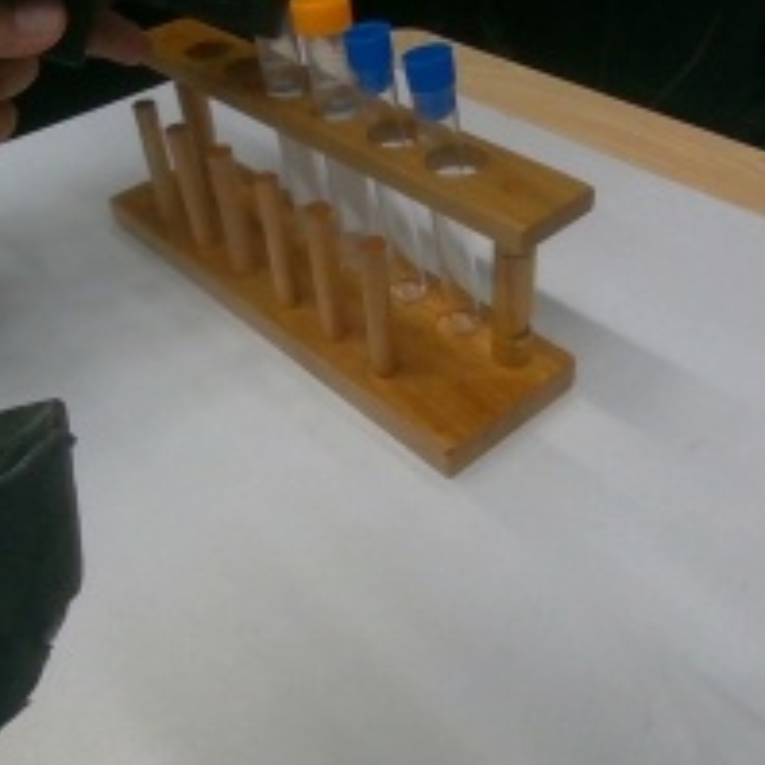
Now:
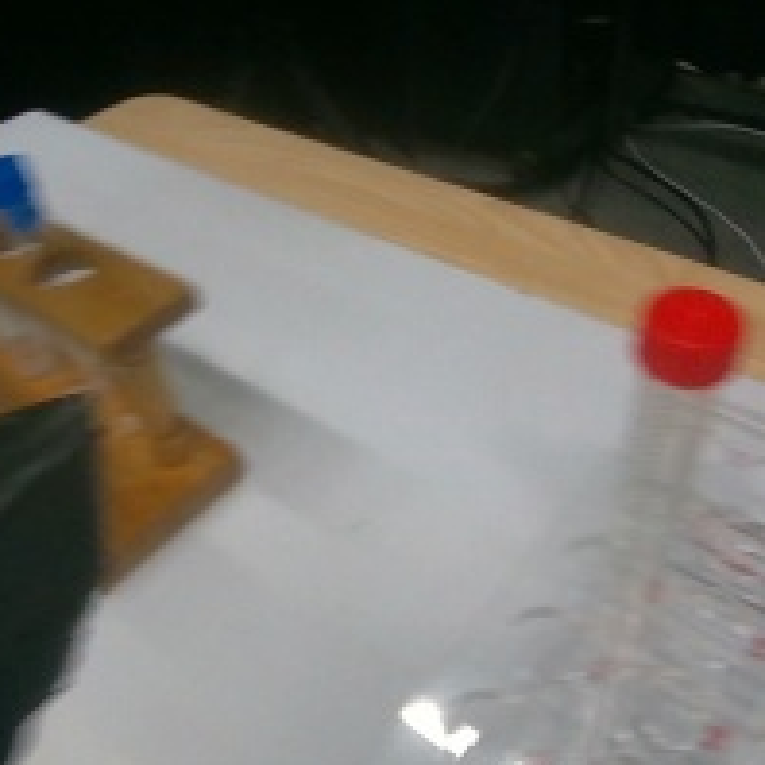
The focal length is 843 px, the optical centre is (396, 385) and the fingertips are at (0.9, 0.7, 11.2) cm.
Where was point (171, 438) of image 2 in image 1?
[521, 338]
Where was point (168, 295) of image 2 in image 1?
[570, 194]
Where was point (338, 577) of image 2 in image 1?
[681, 490]
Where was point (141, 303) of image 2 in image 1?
[546, 198]
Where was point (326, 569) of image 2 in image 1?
[668, 481]
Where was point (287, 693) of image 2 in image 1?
[646, 590]
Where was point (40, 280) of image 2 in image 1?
[431, 170]
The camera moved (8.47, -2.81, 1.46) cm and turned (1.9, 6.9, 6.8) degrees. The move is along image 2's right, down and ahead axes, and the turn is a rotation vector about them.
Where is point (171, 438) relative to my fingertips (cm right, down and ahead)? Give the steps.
Same point in image 1: (521, 338)
Lens distortion: small
With the camera's turn undone = (521, 338) rotated by (-1.9, -6.9, -6.8) degrees = (414, 358)
Parallax in x = 414 − 171 = 243 px
Pixels from centre = 414 − 396 = 18 px
Depth = (focal length × move right − pixels from centre × move ahead) ÷ parallax = (843 × 8.47 − 18 × 1.46) ÷ 243 = (7140.21 − 26.28) ÷ 243 = 7113.93 ÷ 243 = 29.3 cm
Right of the camera = (x − centre x) × depth ÷ focal length = (171 − 396) × 29.3 ÷ 843 = -7.8 cm
Down from the camera = (y − centre y) × depth ÷ focal length = (438 − 385) × 29.3 ÷ 843 = 1.8 cm
Offset = (right, down, depth) − fingertips = (-7.8, 1.8, 29.3) − (0.9, 0.7, 11.2) = (-8.7, 1.1, 18.1) cm
Would the fingertips close on that exact spot? no
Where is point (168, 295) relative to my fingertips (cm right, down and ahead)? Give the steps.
Same point in image 1: (570, 194)
Lens distortion: small
With the camera's turn undone = (570, 194) rotated by (-1.9, -6.9, -6.8) degrees = (444, 213)
Parallax in x = 444 − 168 = 276 px
Pixels from centre = 444 − 396 = 48 px
Depth = (focal length × move right − pixels from centre × move ahead) ÷ parallax = (843 × 8.47 − 48 × 1.46) ÷ 276 = (7140.21 − 70.08) ÷ 276 = 7070.13 ÷ 276 = 25.6 cm
Right of the camera = (x − centre x) × depth ÷ focal length = (168 − 396) × 25.6 ÷ 843 = -6.9 cm
Down from the camera = (y − centre y) × depth ÷ focal length = (295 − 385) × 25.6 ÷ 843 = -2.7 cm
Offset = (right, down, depth) − fingertips = (-6.9, -2.7, 25.6) − (0.9, 0.7, 11.2) = (-7.8, -3.4, 14.4) cm
Would the fingertips close on that exact spot? no
